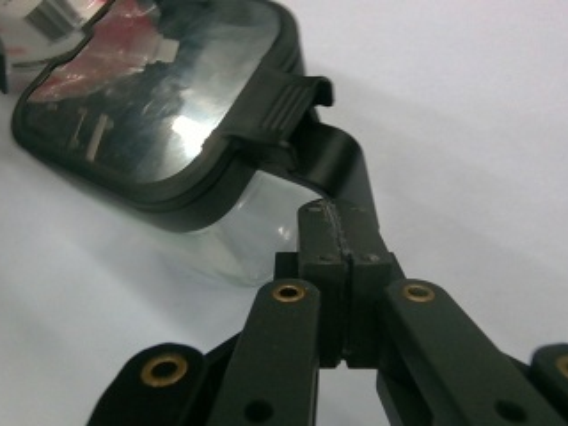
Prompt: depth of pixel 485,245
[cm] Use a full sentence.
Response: The depth of pixel 485,245 is 15.4 centimeters.

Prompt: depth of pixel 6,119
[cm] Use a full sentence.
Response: The depth of pixel 6,119 is 25.8 centimeters.

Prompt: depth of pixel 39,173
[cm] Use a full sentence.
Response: The depth of pixel 39,173 is 23.0 centimeters.

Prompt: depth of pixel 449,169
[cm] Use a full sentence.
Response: The depth of pixel 449,169 is 17.3 centimeters.

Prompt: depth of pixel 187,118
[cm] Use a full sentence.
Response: The depth of pixel 187,118 is 11.4 centimeters.

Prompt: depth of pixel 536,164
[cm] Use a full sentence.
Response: The depth of pixel 536,164 is 16.4 centimeters.

